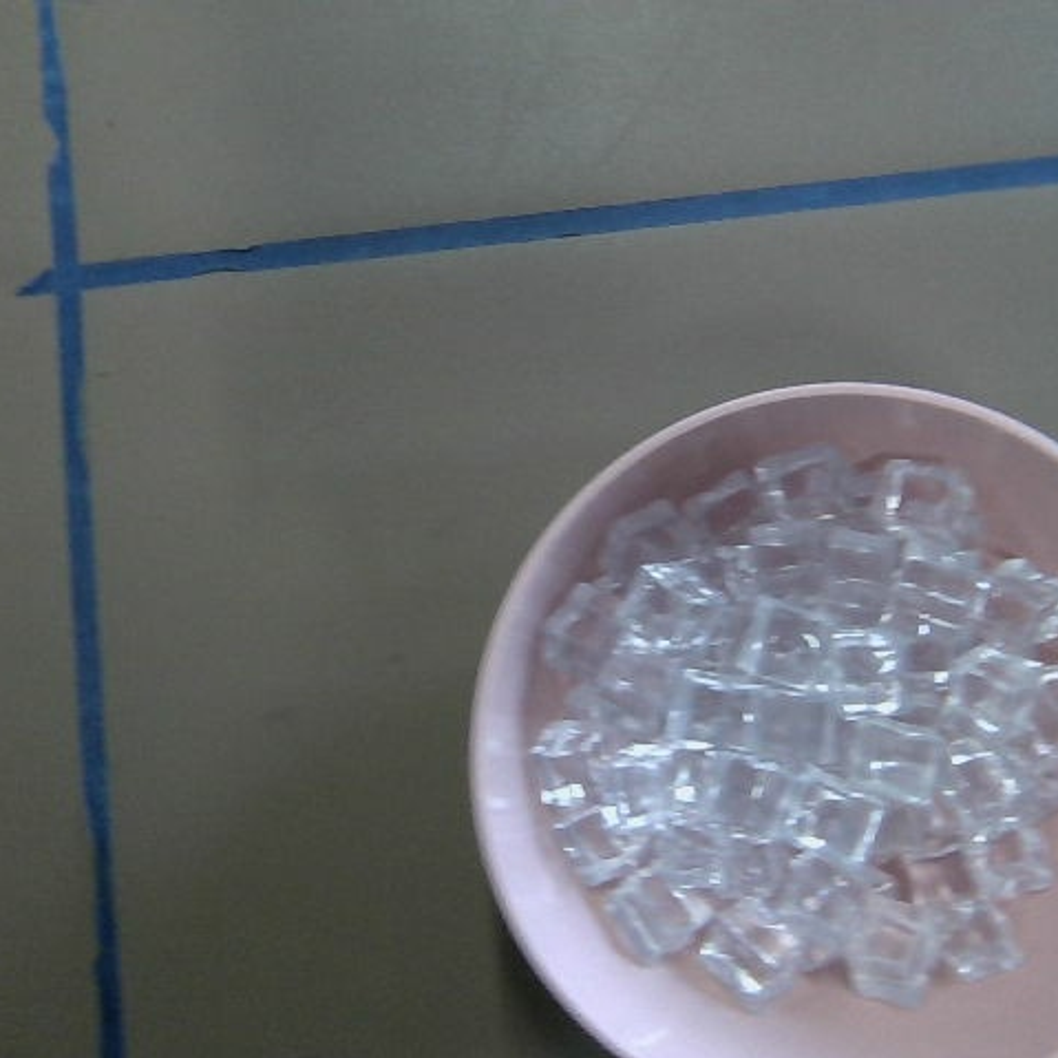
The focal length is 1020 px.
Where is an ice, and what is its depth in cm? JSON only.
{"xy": [657, 917], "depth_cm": 31.7}
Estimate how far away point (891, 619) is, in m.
0.320
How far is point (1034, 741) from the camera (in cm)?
31.6
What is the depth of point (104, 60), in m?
0.380
